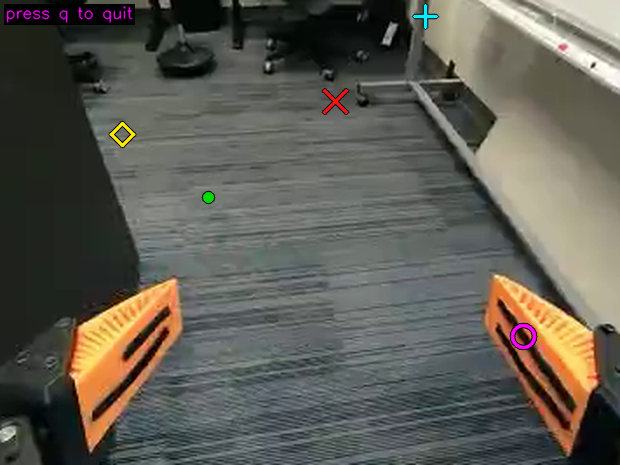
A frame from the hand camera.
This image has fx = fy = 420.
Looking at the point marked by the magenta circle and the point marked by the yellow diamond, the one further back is the point marked by the yellow diamond.
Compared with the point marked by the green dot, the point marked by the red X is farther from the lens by 0.6 m.
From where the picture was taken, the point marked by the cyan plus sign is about 1.9 m away.
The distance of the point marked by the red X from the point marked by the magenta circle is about 2.1 m.
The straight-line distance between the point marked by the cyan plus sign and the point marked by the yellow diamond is 1.5 m.
